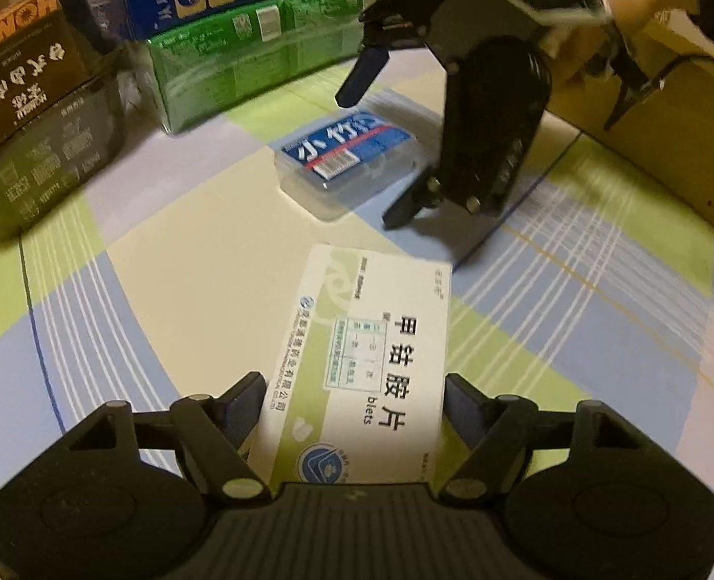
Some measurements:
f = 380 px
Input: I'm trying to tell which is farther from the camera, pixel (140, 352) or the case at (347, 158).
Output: The case at (347, 158)
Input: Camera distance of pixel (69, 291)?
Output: 19.6 centimeters
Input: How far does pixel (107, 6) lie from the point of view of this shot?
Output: 18.7 centimeters
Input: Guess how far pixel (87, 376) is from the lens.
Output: 16.6 centimeters
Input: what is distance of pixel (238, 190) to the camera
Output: 24.6 centimeters
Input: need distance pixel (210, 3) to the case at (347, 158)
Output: 18.9 centimeters
